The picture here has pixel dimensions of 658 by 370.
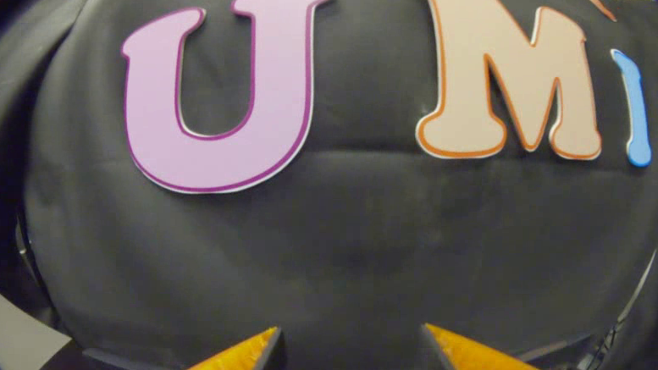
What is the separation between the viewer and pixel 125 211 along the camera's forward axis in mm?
298

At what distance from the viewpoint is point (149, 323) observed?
1.040 feet

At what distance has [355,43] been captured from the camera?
10.21 inches

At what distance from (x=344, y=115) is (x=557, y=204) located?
0.31m

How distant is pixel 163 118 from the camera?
279mm

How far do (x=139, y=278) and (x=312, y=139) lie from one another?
1.074 ft

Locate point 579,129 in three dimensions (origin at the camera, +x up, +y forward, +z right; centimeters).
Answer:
(10.7, 26.1, 34.3)

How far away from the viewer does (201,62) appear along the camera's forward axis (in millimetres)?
269

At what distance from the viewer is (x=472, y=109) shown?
0.26 metres

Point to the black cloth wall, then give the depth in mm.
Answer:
(347, 240), 289 mm

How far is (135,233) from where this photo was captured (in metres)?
0.30

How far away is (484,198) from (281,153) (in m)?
0.23

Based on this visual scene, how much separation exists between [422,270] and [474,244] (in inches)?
2.88

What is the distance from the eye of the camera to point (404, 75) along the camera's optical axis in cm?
26.3

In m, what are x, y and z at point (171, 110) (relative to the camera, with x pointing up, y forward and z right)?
(0.105, 0.278, -0.184)
